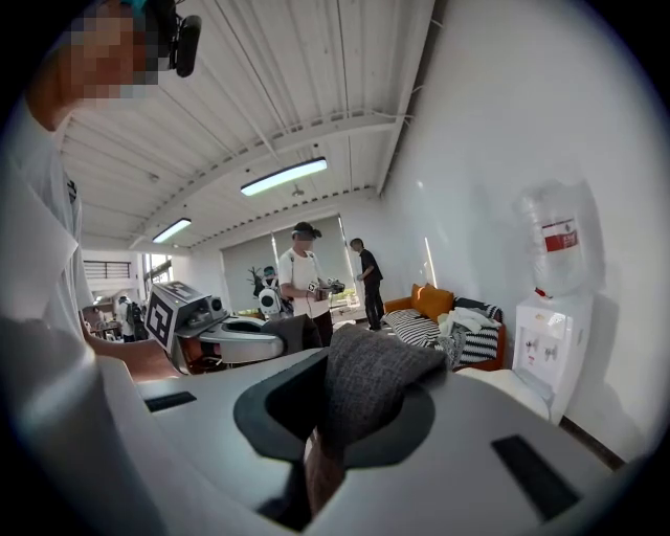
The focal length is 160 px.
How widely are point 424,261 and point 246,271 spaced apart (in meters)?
3.908

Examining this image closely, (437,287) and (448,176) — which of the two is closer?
(448,176)

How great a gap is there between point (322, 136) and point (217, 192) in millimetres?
1916

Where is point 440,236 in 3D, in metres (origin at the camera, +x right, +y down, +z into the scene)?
(1.139, -0.373, 1.558)

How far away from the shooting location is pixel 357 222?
3.318 m

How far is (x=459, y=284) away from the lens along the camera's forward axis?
1.363 metres

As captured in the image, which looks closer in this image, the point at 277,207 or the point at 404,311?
the point at 404,311

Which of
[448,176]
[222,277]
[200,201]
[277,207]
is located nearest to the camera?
[448,176]

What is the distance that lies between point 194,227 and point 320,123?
11.247 feet

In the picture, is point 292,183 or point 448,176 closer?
point 448,176

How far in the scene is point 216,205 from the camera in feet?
7.824

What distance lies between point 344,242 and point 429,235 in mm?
1912

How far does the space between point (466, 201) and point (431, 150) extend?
682mm

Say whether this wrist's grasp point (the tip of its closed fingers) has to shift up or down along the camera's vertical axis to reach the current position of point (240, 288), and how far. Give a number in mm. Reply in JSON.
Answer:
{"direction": "down", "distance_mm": 439}

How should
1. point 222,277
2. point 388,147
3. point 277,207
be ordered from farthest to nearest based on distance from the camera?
point 222,277 → point 277,207 → point 388,147

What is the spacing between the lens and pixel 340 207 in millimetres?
3333

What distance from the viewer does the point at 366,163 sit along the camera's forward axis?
7.697 ft

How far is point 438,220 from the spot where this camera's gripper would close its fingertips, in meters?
1.900

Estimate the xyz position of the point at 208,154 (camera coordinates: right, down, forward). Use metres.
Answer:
(-1.522, -1.359, 1.297)

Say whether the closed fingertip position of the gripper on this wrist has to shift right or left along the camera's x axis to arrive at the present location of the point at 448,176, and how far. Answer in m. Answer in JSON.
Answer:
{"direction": "right", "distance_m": 1.018}

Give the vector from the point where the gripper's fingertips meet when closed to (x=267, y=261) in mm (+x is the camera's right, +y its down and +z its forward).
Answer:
(-1707, -255, 3534)

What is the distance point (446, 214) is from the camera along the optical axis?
134.8 cm

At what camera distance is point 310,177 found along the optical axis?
2.438 metres

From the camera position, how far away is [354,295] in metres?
3.437

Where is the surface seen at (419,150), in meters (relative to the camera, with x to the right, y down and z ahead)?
(0.932, -1.370, 1.434)

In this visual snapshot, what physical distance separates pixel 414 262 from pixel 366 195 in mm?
1832

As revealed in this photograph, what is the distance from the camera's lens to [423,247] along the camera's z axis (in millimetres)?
2019
